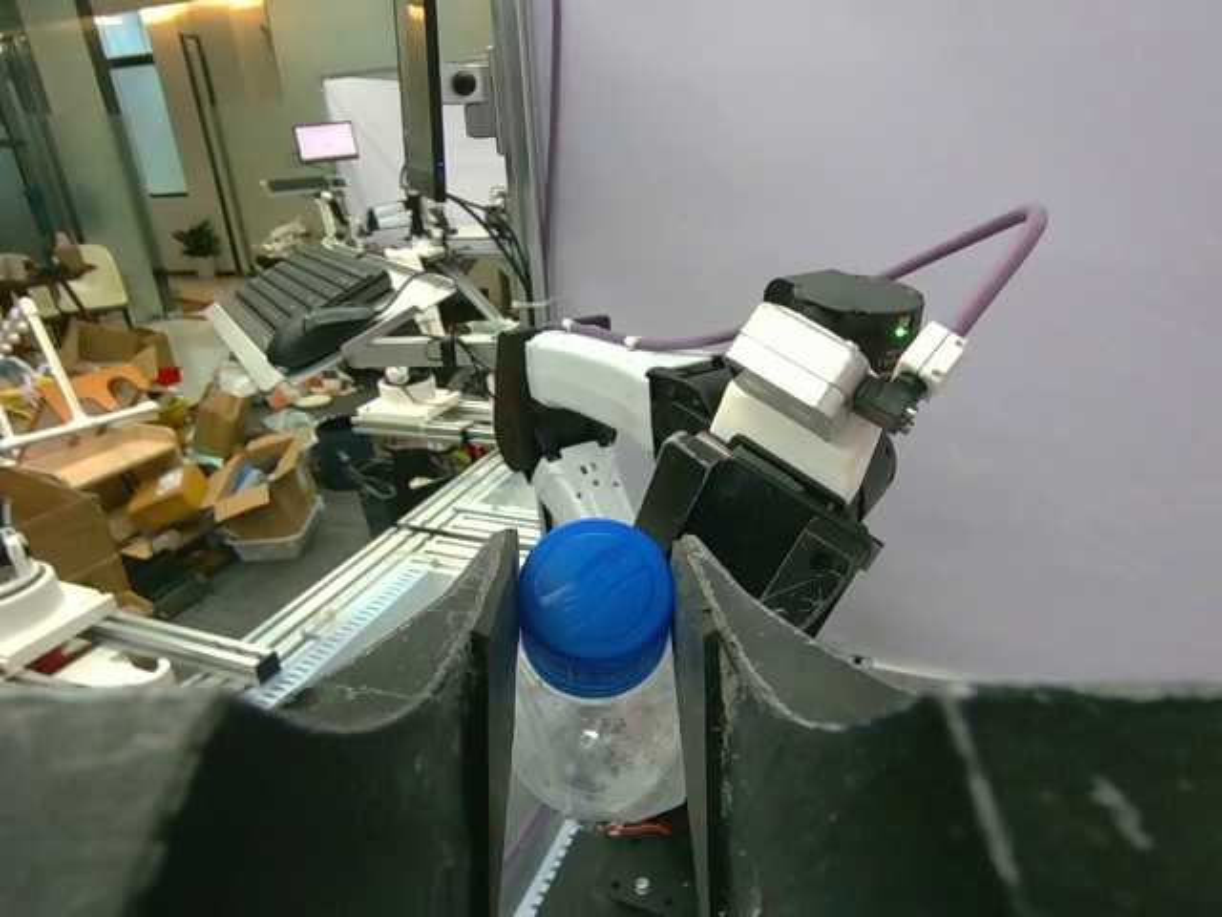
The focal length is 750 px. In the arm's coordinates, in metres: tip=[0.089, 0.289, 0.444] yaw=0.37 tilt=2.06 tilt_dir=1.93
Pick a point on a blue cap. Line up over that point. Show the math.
Blue cap: pixel (596, 587)
Where the gripper would land: (597, 549)
Gap right in the image ≈ 0.000 m
Gap up in the image ≈ -0.009 m
Image right, in the arm's axes = (cos(yaw), sin(yaw)) = (cos(0.37), sin(0.37)) = (0.932, 0.362)
Image up, in the arm's axes = (-sin(yaw), cos(yaw)) = (-0.362, 0.932)
Move = gap right * image right + gap up * image up = 0.000 * (0.932, 0.362) + (-0.009) * (-0.362, 0.932) = (0.003, -0.008) m
New position = tip + move = (0.089, 0.289) + (0.003, -0.008) = (0.092, 0.281) m
Distance to move = sqrt(0.003^2 + (-0.008)^2) = 0.009 m
Already lined up (within 0.02 m)? 0.009 < 0.02, so yes
